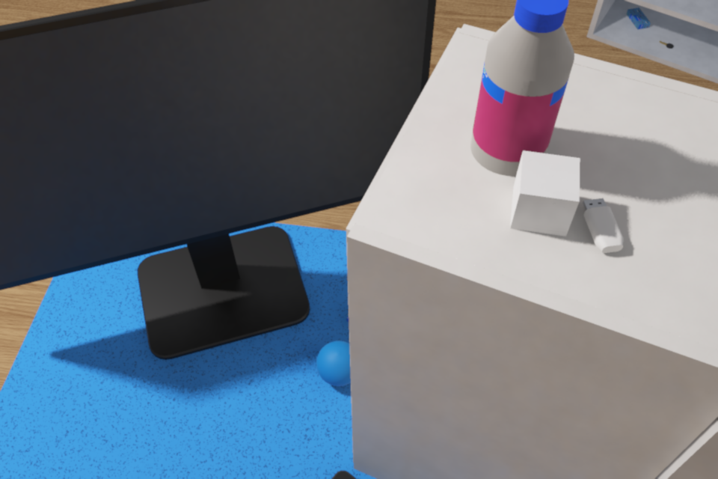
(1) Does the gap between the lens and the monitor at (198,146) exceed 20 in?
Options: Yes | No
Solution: Yes
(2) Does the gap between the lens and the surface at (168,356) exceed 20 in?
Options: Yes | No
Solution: Yes
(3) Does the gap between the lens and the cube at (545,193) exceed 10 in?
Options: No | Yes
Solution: Yes
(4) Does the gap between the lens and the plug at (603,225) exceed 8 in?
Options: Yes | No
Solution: Yes
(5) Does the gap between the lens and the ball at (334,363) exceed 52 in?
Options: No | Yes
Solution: No
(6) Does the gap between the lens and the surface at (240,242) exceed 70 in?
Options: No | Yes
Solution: No
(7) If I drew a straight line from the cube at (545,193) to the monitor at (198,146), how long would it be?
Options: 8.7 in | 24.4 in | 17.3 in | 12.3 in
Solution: 17.3 in
